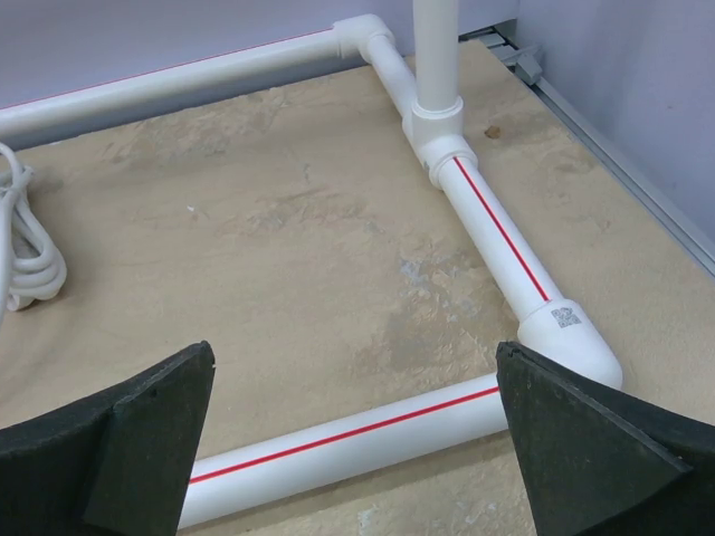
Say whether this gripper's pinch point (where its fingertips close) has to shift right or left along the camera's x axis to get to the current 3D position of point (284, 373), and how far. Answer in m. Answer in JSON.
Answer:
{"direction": "left", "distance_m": 0.038}

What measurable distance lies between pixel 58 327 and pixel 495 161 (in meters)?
0.309

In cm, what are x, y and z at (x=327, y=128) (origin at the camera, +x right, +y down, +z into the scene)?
(-2.5, -11.4, 40.1)

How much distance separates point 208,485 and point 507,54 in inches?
17.96

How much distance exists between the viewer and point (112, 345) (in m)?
0.281

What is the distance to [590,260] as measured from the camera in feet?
0.925

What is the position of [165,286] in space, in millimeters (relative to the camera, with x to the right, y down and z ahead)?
(-121, 12, 307)

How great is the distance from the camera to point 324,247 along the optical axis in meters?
0.313

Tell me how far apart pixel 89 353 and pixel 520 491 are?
0.241 metres

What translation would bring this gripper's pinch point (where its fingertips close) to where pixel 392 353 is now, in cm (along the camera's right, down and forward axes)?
(1.9, 1.7, 10.7)

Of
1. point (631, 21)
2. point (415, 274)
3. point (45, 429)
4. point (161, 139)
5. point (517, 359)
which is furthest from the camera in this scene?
point (161, 139)

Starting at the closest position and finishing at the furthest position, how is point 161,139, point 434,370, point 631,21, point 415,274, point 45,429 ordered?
point 45,429 → point 434,370 → point 415,274 → point 631,21 → point 161,139

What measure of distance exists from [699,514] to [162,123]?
0.466 meters

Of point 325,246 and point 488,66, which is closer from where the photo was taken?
point 325,246

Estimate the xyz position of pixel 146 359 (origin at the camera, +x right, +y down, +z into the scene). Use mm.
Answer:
(-119, 51, 272)

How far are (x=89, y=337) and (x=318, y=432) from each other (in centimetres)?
16.5

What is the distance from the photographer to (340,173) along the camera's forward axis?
360mm

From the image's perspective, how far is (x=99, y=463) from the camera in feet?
0.280

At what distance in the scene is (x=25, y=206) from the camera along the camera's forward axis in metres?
0.327

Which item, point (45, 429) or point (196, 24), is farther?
point (196, 24)

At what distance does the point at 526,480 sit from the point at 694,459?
0.229 ft

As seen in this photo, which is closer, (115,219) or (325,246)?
(325,246)

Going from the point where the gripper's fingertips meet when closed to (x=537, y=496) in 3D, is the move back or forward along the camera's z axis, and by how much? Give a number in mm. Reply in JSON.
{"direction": "back", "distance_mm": 30}

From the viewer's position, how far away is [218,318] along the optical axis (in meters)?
0.284

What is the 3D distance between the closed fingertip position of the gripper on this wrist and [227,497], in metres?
0.098

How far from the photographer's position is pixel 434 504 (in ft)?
0.671

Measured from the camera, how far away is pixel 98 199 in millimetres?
375
